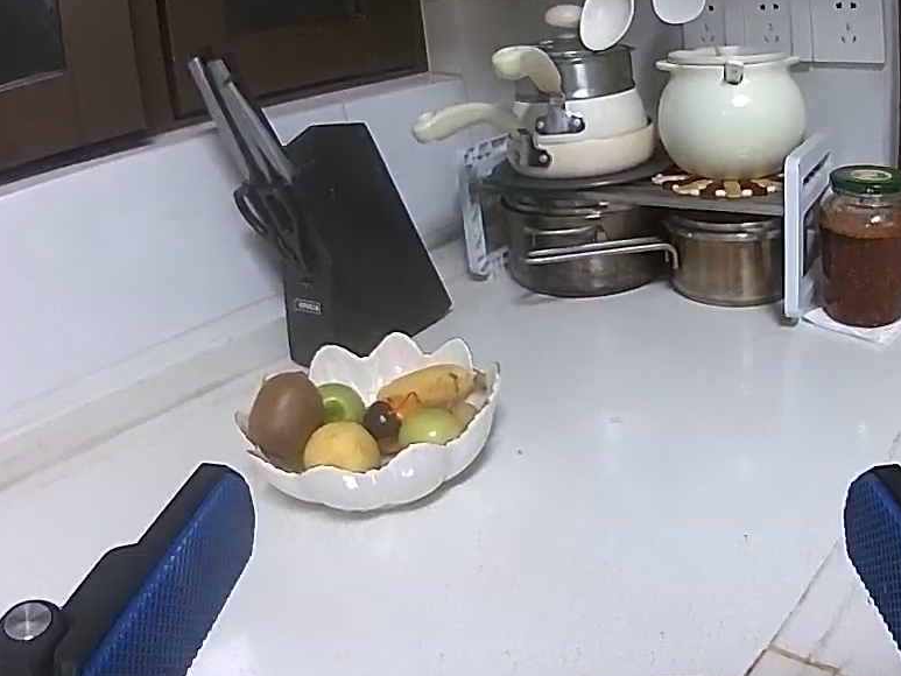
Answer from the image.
(1) right or left: to end up in the horizontal centre of the frame, which way does the cream pot seen at (729, 118) move?
Solution: left
(2) If a person carried the yellow round fruit seen at (339, 444) to the cream pot seen at (729, 118), would they be moving it farther from the camera or closer to the camera?
Solution: farther
(3) To place the bowl seen at (417, 471) at the cream pot seen at (729, 118), which direction across the image would it travel, left or right?
Solution: right
(4) Is the black knife block seen at (372, 281) found to the left or right of the jar seen at (871, 218) in this wrist-cam image?
Solution: left
(5) To land on the jar seen at (871, 218), should the bowl seen at (417, 471) move up or down on screen?
Solution: up
(6) So to get the black knife block seen at (372, 281) to the bowl seen at (417, 471), are we moving it closer to the camera or farther from the camera?
Solution: closer
